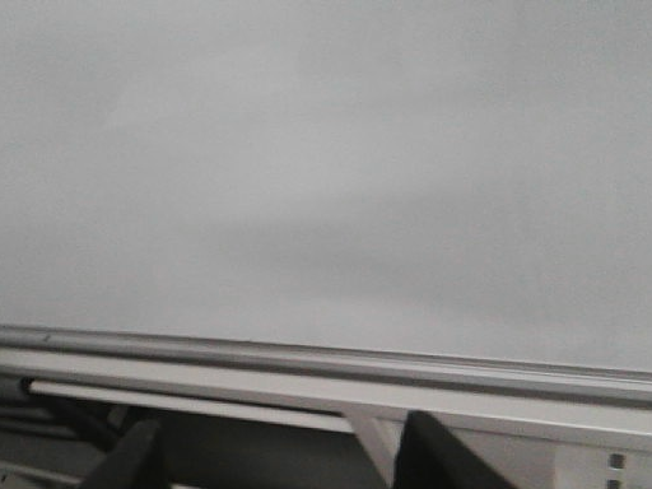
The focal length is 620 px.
Input: How far away along the pointing direction is the board seen at x=280, y=167 from the gripper fingertips (metres)?
Output: 0.133
Input: alignment move for the board seen at x=280, y=167 (metres)?
Output: left by 0.000, then up by 0.033
